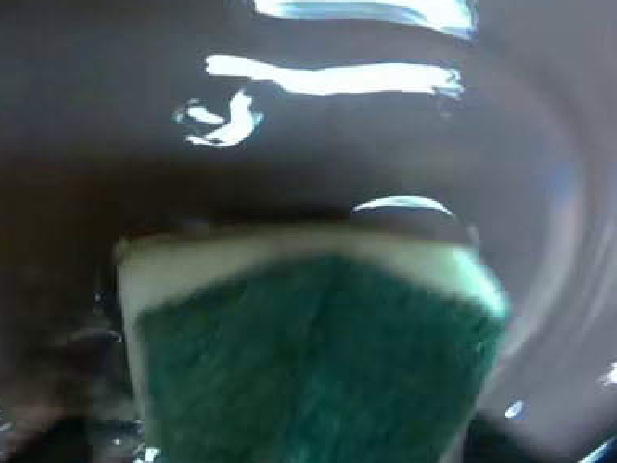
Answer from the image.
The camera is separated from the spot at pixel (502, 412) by 12.2cm.
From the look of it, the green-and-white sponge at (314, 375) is 8.4cm from the camera.
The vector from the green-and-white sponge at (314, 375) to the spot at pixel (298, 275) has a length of 1.7cm.
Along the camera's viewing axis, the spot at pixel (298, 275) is 8.2cm out.
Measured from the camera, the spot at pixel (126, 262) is 8.1cm away.
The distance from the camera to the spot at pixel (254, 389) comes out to 8.4cm.
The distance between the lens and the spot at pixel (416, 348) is 8.6cm.
